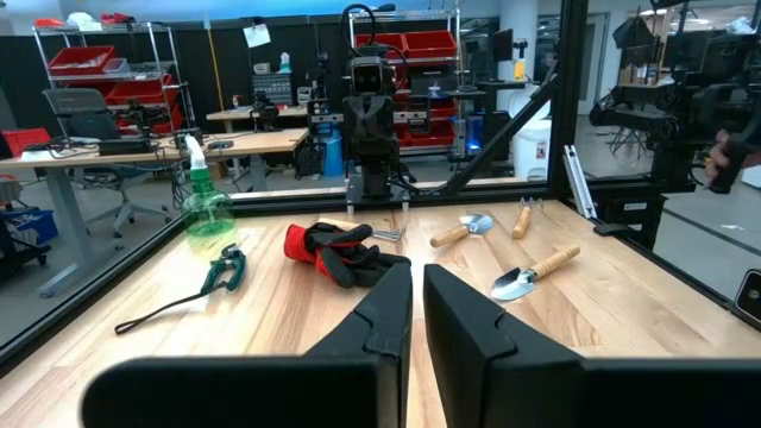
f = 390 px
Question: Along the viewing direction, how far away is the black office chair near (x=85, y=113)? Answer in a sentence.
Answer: From the look of it, the black office chair near (x=85, y=113) is 3046 millimeters from the camera.

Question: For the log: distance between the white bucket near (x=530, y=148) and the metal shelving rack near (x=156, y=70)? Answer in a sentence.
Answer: The direct distance between the white bucket near (x=530, y=148) and the metal shelving rack near (x=156, y=70) works out to 4197 millimeters.

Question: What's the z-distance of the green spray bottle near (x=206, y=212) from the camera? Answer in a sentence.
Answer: The depth at the green spray bottle near (x=206, y=212) is 666 millimeters.

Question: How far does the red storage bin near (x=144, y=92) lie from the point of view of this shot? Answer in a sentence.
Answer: The image puts the red storage bin near (x=144, y=92) at a depth of 4264 millimeters.

